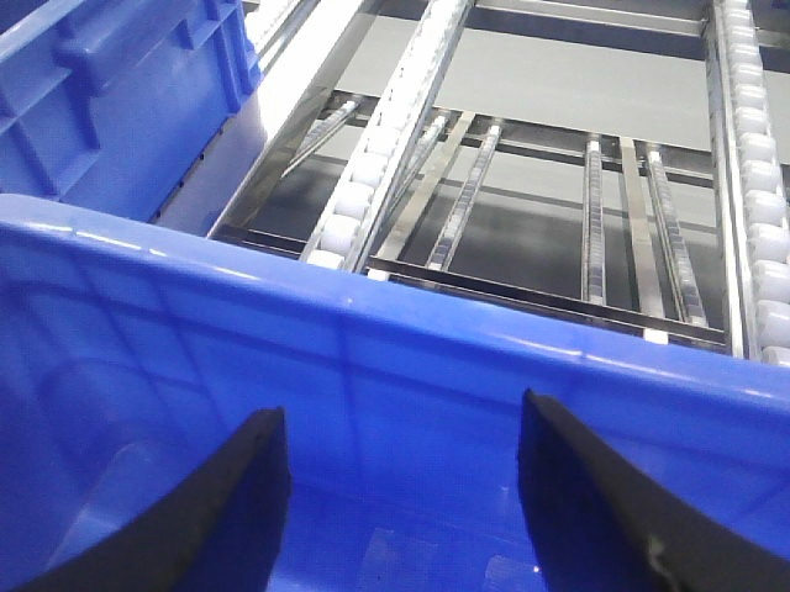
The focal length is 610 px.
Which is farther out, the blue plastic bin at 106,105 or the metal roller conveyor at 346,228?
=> metal roller conveyor
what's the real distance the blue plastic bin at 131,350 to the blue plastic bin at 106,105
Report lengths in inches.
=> 6.7
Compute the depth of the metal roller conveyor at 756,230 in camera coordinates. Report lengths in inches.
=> 16.4
